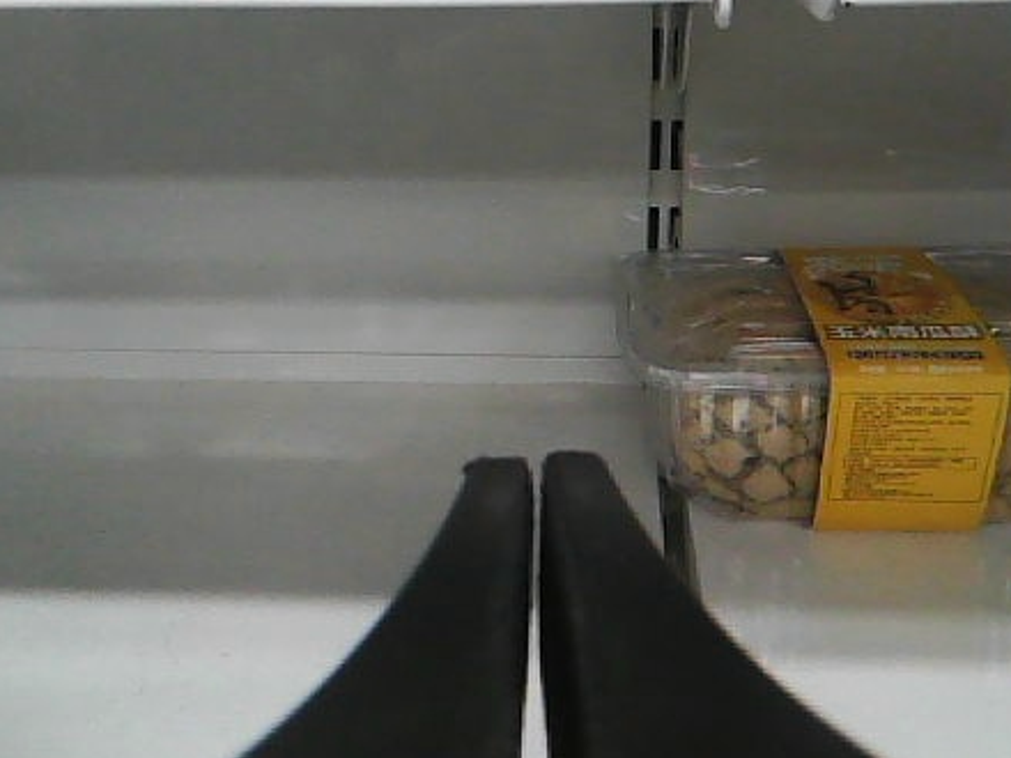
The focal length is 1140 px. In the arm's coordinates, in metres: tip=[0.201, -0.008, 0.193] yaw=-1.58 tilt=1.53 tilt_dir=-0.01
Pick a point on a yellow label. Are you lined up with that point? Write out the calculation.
Yellow label: at (874, 387)
Spot straight below the gripper: below the picture
Error right in the picture ≈ 0.148 m
Error up in the picture ≈ 0.310 m
Picture right, in the arm's axes = (cos(yaw), sin(yaw)) = (cos(-1.58), sin(-1.58)) = (-0.009, -1.000)
Picture up, in the arm's axes = (-sin(yaw), cos(yaw)) = (1.000, -0.009)
Move = error right * picture right + error up * picture up = 0.148 * (-0.009, -1.000) + 0.310 * (1.000, -0.009) = (0.309, -0.151) m
Target = tip + move = (0.201, -0.008) + (0.309, -0.151) = (0.510, -0.159) m
Distance to move = sqrt(0.309^2 + (-0.151)^2) = 0.344 m
Lined up (within 0.02 m)? 0.344 >= 0.02, so no
